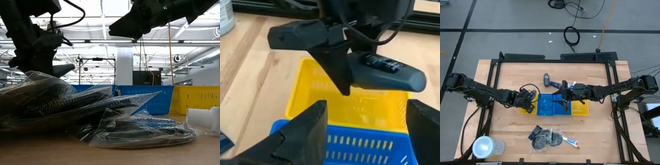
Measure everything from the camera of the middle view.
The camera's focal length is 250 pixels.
dist the bottle at pixel 393,74 to the point at 428,115: 163 mm
greater camera distance (the point at 313,85, the point at 301,36): the point at 313,85
3D dist the point at 231,147 to the point at 301,36: 184 mm
farther item, the point at 231,147 vs the bottle at pixel 393,74: the point at 231,147
measured depth of the point at 367,11: 235 mm
